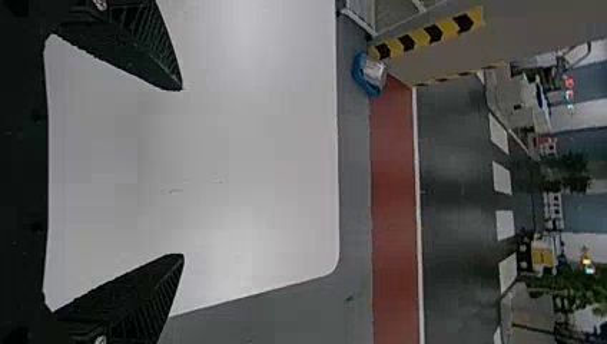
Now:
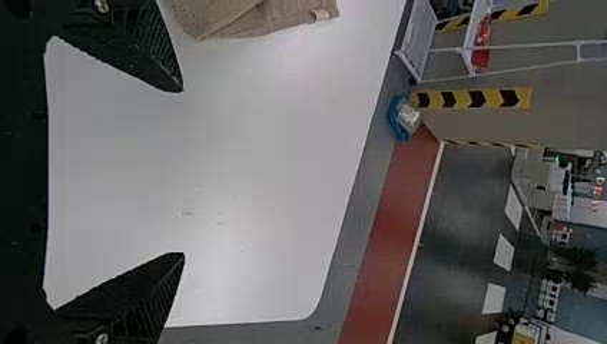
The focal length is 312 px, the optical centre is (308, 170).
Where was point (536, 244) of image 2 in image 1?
[528, 162]
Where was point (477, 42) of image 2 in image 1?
out of view
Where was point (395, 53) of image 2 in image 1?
[342, 12]
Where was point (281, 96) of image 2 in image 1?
[236, 52]
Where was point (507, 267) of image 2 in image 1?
[508, 191]
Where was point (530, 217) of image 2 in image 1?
[515, 138]
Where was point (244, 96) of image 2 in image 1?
[196, 58]
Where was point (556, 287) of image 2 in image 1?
[557, 196]
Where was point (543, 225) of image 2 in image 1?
[529, 143]
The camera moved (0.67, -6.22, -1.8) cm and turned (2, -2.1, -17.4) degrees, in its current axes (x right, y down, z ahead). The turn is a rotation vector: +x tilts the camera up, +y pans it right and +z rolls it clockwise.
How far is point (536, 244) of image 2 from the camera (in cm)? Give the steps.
In image 1: (528, 162)
Lens distortion: small
Without the rotation = (528, 162) rotated by (-2, 2.1, 17.4) degrees = (537, 243)
Shift in x = 537 − 536 = 1 px, too small to triangulate
Depth by eye ≈ 937.4 cm
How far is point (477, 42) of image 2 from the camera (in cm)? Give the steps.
In image 1: out of view, so can't triangulate
Depth by eye ≈ 199.9 cm
